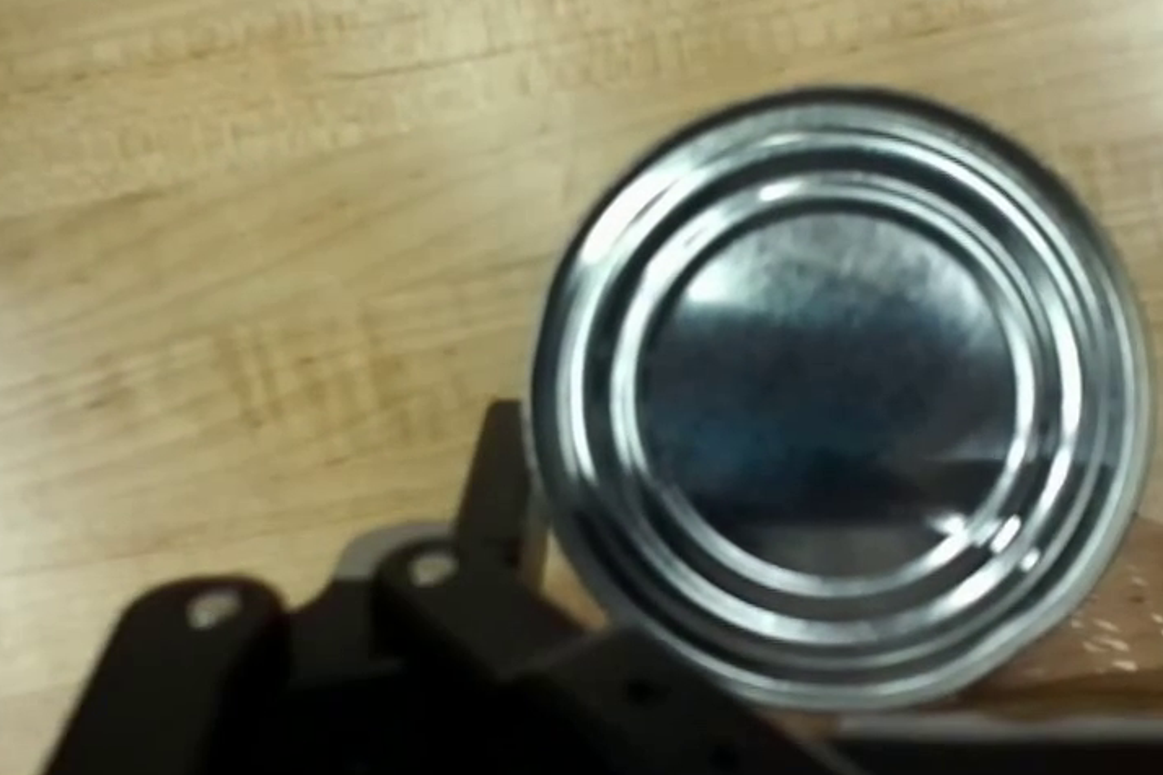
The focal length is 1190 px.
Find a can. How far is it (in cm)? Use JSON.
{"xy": [883, 544], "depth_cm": 13.9}
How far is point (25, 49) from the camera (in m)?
0.208
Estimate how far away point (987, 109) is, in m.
0.206
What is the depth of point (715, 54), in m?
0.207
